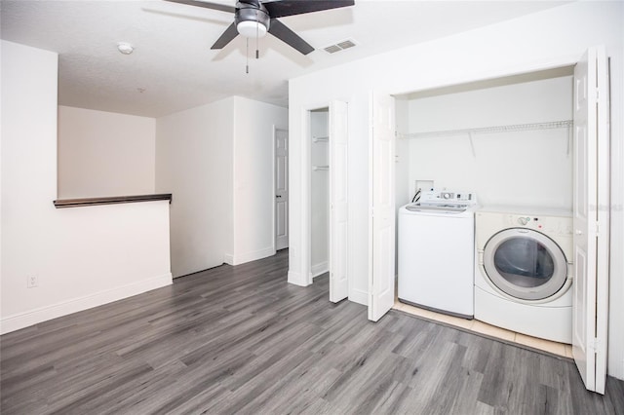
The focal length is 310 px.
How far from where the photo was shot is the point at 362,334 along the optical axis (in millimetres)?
2615

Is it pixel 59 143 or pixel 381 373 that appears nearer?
pixel 381 373

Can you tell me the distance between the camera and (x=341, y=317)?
2.95m

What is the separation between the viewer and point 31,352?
2.40 meters

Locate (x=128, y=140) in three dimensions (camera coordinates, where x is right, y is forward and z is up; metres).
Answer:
(-3.45, 5.89, 1.25)

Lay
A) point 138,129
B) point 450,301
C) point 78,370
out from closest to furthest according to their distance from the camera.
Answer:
point 78,370
point 450,301
point 138,129

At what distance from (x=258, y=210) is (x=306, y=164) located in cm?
171

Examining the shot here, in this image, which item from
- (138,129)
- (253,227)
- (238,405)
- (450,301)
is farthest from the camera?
(138,129)

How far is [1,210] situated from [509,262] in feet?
14.2

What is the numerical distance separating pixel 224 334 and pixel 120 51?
8.96ft

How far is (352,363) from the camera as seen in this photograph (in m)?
2.21

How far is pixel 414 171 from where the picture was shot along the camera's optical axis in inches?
151

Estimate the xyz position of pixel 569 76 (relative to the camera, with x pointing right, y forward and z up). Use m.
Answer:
(2.33, 2.83, 1.19)

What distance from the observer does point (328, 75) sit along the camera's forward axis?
11.3 ft

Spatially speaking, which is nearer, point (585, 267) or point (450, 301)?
point (585, 267)

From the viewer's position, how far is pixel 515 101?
3.10 metres

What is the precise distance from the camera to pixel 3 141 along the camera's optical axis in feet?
8.84

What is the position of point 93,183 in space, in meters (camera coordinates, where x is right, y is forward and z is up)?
(-3.87, 5.54, 0.42)

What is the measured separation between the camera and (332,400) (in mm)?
1847

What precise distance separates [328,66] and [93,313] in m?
3.46

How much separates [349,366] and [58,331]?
2512 millimetres

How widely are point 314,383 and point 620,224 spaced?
220 centimetres

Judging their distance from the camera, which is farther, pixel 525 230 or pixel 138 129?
pixel 138 129
